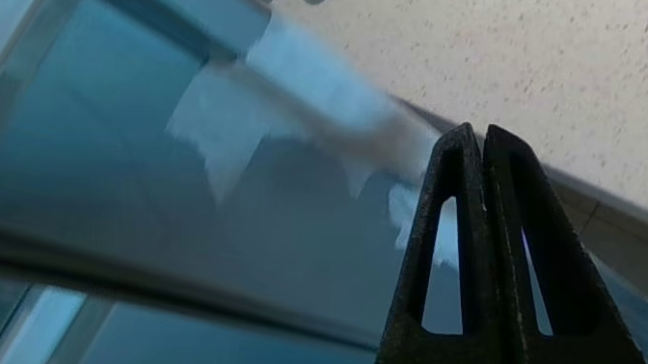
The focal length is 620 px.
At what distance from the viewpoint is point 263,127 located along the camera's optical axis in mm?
134

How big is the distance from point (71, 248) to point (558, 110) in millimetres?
354

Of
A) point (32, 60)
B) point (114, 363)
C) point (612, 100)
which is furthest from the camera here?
point (114, 363)

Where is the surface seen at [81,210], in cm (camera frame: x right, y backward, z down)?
(-4.3, -12.1, 0.5)

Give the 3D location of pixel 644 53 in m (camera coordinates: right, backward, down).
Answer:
(0.207, -0.374, -0.084)

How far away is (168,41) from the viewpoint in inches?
4.57

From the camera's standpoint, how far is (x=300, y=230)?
152 millimetres

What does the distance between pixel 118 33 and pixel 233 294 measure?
0.064m

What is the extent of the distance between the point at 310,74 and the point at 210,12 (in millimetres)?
24

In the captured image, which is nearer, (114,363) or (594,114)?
(594,114)

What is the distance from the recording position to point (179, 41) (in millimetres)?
116

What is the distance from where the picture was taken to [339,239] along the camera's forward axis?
0.524 feet

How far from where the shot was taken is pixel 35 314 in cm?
83.1

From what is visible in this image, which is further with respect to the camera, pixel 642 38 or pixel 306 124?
pixel 642 38

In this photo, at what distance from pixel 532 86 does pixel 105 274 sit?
0.365 m

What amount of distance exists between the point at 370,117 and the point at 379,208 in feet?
0.104

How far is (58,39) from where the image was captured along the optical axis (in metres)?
0.108

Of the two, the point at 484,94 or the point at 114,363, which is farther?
the point at 114,363

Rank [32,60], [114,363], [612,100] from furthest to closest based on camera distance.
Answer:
[114,363], [612,100], [32,60]

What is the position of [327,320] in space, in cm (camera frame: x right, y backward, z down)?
(0.2, -17.1, 3.7)

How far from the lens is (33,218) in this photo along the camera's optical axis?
0.382 ft

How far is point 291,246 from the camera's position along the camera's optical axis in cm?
15.2

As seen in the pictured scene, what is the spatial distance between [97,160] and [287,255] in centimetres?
5.1
